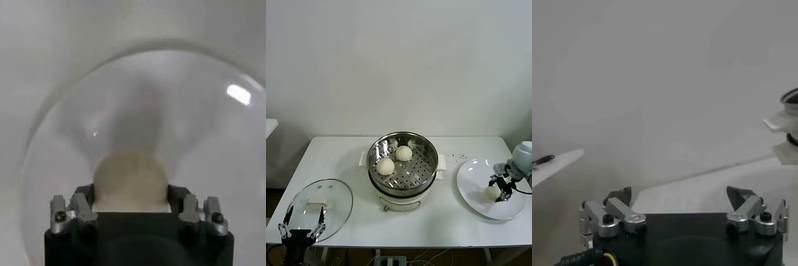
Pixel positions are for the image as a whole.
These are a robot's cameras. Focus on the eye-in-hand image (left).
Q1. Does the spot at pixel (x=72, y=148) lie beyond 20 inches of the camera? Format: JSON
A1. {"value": false}

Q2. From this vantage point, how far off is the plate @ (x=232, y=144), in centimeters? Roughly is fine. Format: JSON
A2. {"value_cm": 28}

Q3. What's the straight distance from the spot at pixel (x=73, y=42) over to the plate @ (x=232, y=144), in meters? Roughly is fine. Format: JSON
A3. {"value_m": 0.22}

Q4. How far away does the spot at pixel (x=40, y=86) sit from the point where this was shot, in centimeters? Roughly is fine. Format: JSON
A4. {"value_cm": 26}

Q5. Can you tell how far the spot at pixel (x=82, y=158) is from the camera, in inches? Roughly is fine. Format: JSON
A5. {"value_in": 10}

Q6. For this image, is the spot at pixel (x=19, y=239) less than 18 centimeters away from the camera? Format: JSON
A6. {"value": false}

